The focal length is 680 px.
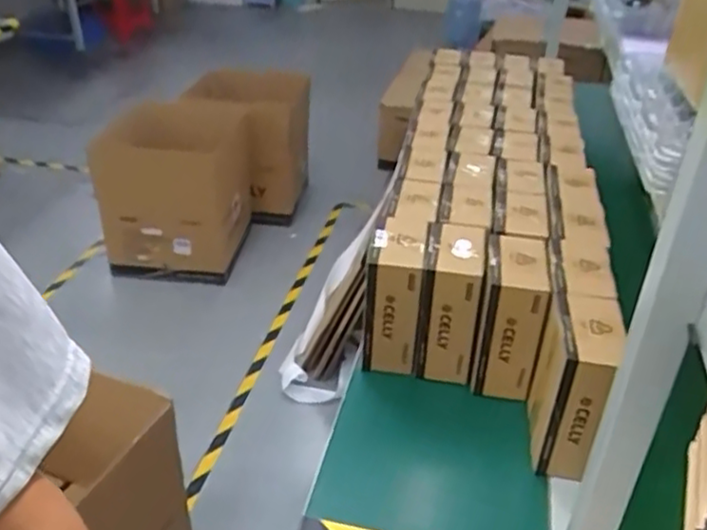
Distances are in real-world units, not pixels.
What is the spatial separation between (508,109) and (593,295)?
0.98 meters

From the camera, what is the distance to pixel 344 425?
1138 millimetres

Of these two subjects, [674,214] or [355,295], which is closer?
[674,214]

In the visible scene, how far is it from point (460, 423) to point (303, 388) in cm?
125.2

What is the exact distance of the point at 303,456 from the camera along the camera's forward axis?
6.748 ft

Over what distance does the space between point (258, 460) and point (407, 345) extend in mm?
1101

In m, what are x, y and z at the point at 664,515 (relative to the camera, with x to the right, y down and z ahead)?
(0.306, 0.246, 0.671)

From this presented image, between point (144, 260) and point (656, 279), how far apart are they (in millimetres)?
2388

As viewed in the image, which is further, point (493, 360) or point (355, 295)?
point (355, 295)

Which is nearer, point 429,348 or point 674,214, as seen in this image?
point 674,214

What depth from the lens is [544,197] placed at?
4.067 ft

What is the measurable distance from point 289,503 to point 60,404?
1577 mm

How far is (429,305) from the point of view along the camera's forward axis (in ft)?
3.45

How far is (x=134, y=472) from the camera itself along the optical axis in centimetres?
135.1

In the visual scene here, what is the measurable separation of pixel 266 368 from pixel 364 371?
1387mm

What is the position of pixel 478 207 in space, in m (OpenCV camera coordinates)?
(0.229, -0.105, 1.250)

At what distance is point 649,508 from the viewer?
676 mm

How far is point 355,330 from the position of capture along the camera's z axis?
8.249 ft

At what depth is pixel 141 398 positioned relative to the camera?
137.0cm

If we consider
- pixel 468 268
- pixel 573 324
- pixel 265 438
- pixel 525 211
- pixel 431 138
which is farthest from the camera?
pixel 265 438

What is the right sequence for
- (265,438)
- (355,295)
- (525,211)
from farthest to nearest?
1. (355,295)
2. (265,438)
3. (525,211)

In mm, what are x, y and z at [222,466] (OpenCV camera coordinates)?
(-381, 589, 1990)

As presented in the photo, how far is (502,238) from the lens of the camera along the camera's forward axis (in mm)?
1101
